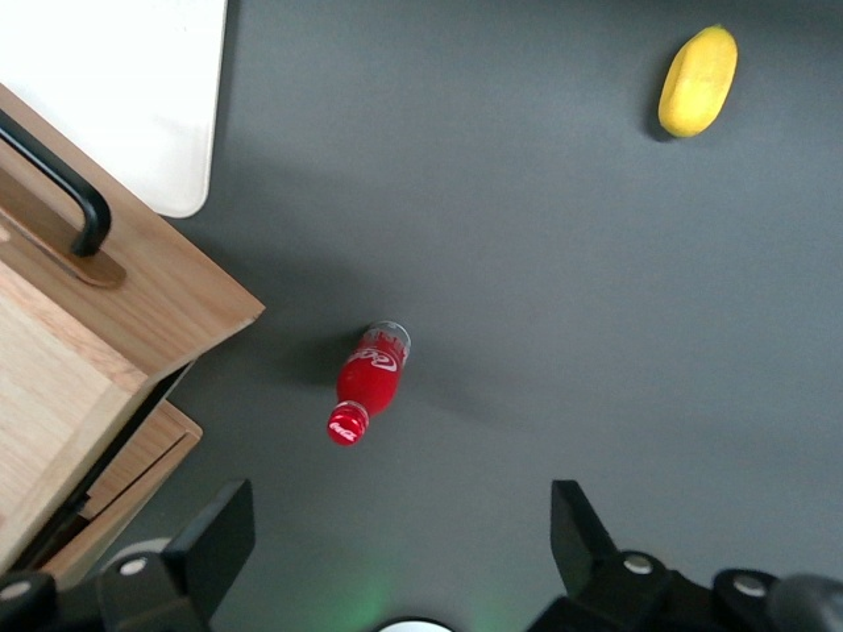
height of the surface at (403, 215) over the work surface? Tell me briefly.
It's 0 millimeters up.
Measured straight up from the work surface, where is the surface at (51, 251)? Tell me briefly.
It's 283 millimeters up.
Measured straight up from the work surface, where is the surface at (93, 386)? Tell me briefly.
Its height is 305 millimeters.
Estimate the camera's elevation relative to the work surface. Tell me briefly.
The camera is at 521 millimeters.
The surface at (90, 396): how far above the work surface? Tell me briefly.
It's 303 millimeters up.
